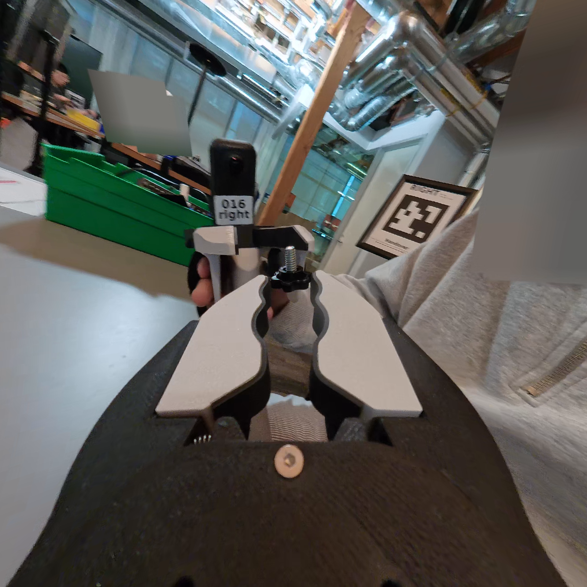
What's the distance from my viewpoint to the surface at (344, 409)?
6.7 cm
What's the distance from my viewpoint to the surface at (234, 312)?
9.7 cm
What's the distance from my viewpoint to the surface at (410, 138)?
312.5 cm
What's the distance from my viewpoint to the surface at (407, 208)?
84.1 cm
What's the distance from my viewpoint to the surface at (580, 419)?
16.5 cm
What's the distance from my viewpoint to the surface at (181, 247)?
43.9 cm
